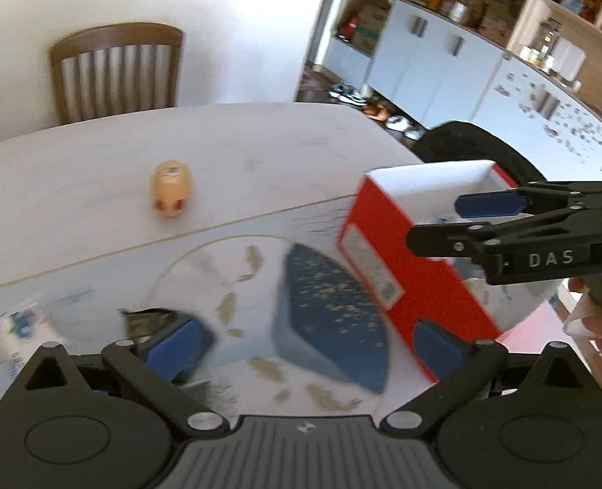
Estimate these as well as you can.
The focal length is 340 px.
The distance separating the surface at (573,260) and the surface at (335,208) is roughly 35.2cm.
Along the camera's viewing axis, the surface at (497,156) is 72.9cm out.
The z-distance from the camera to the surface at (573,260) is 11.9cm.
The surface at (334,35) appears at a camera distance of 264.1cm.
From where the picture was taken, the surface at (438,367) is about 10.9cm away.
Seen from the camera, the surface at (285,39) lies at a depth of 116.0cm.
